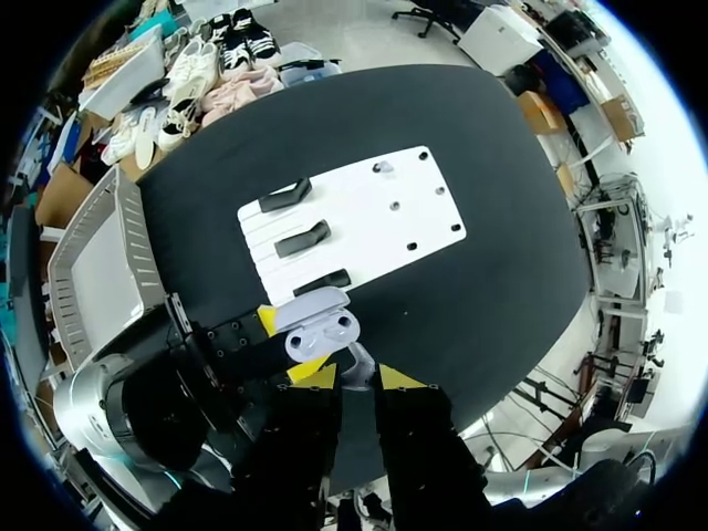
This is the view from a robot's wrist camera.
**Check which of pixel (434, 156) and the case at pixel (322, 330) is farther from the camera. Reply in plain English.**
That would be pixel (434, 156).

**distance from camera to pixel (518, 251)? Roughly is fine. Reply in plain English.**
Close to 362 mm.

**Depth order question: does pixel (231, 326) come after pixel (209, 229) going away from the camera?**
No

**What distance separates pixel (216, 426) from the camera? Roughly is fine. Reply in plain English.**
About 125 mm from the camera.

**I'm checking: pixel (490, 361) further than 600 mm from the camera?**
No

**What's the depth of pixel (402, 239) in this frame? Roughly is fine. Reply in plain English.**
Estimated at 314 mm.

